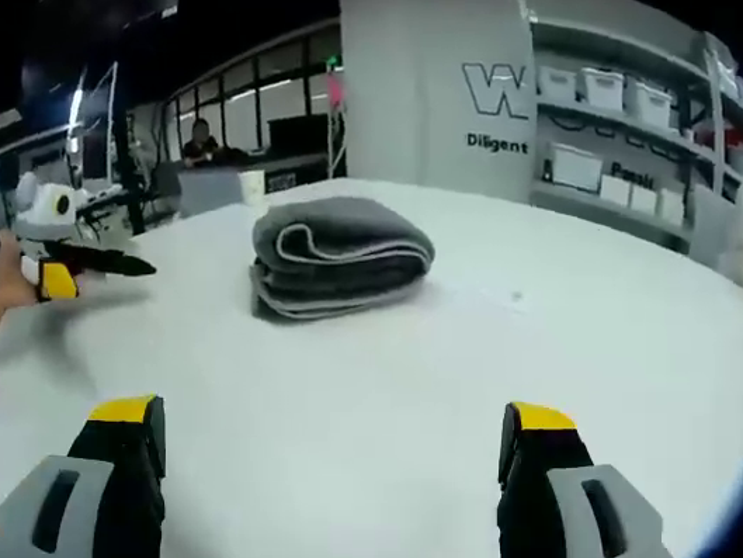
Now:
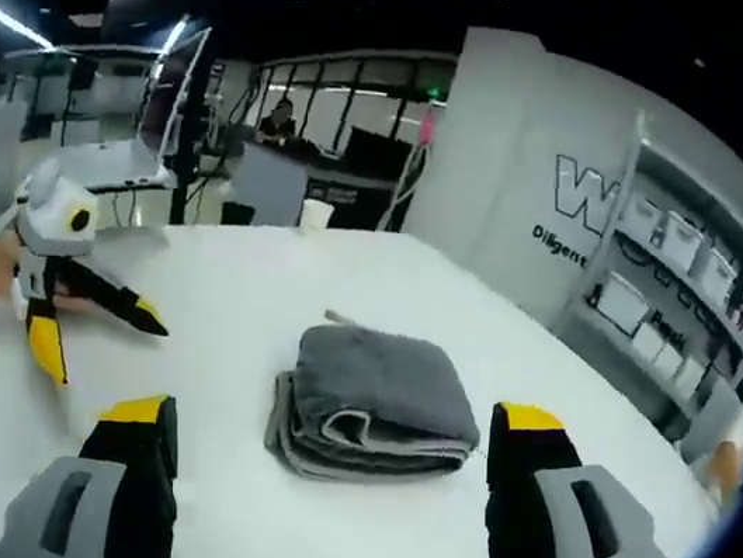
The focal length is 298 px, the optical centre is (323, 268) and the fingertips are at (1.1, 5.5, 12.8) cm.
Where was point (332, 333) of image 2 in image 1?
[274, 212]
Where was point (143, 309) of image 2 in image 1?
[130, 256]
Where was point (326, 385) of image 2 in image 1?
[270, 224]
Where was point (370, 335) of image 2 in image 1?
[307, 201]
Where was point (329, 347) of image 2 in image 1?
[273, 211]
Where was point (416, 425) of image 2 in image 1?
[359, 231]
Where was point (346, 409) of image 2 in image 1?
[288, 226]
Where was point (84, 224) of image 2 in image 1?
[66, 208]
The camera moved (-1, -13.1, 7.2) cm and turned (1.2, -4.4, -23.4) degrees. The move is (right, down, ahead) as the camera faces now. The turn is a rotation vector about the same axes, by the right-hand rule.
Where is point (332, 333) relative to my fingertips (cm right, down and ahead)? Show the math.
Same point in image 1: (274, 212)
Lens distortion: small
With the camera's turn undone = (274, 212) rotated by (-1.2, 4.4, 23.4) degrees = (321, 209)
Shift in y = 209 - 333 = -124 px
Pixels from centre = 209 - 268 = -59 px
Depth = (focal length × move down - pixels from centre × move ahead) / shift = (298 × (-13.1) - (-59) × 7.2) / (-124) = (-3903.8 - (-424.8)) / (-124) = -3479 / (-124) = 28.1 cm
Right of the camera ≈ 0.8 cm
Down from the camera ≈ 6.3 cm
Offset = (right, down, depth) - fingertips = (0.8, 6.3, 28.1) - (1.1, 5.5, 12.8) = (-0.3, 0.8, 15.3) cm
Would the fingertips close on that exact spot? no
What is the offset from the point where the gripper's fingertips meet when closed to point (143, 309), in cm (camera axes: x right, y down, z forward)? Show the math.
Same point in image 1: (130, 256)
Lens distortion: too large to triangulate
Depth ≈ 25.8 cm
Right of the camera ≈ -18.1 cm
Down from the camera ≈ 4.2 cm
Offset = (right, down, depth) - fingertips = (-18.1, 4.2, 25.8) - (1.1, 5.5, 12.8) = (-19.2, -1.3, 13.0) cm
Would the fingertips close on that exact spot? no
